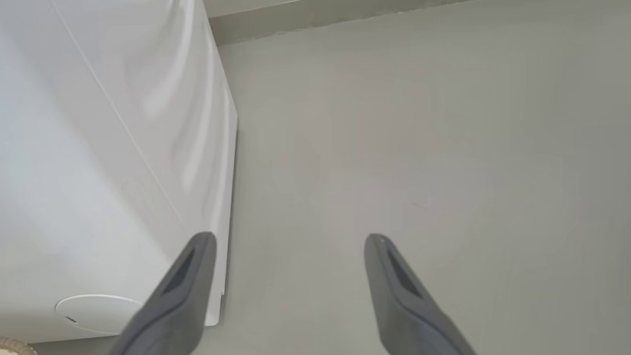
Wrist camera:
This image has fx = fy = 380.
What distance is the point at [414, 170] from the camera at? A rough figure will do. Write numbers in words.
sixty-one centimetres

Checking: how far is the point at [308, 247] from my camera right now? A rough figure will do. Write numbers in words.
fifty-three centimetres

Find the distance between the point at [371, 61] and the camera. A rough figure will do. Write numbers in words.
eighty-seven centimetres

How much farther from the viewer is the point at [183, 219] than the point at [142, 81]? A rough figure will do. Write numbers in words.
five centimetres

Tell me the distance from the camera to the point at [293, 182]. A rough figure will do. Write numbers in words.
sixty-three centimetres

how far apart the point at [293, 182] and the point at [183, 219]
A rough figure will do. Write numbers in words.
twenty-seven centimetres

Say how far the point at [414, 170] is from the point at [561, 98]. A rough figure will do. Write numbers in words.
thirty centimetres

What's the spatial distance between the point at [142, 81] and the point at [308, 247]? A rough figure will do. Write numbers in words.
thirty-one centimetres

